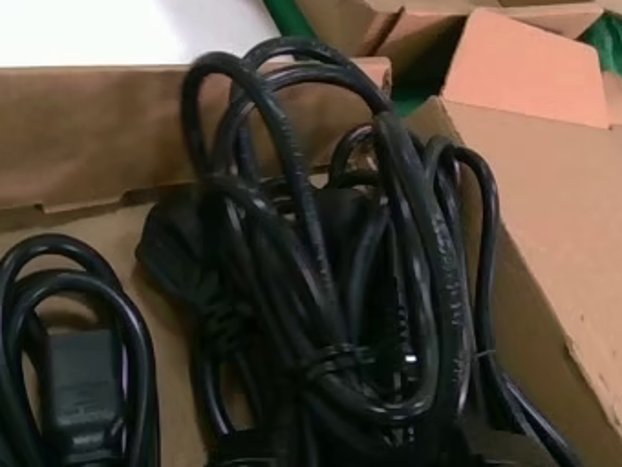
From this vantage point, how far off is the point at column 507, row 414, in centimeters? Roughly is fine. ~26 centimeters.
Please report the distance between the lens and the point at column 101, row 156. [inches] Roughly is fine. ~10 inches.
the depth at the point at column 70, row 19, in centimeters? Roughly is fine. ~31 centimeters.
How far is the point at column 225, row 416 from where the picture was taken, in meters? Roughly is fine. ~0.24 meters.
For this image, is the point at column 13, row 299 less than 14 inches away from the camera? Yes.
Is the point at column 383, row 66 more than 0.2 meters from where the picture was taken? Yes.
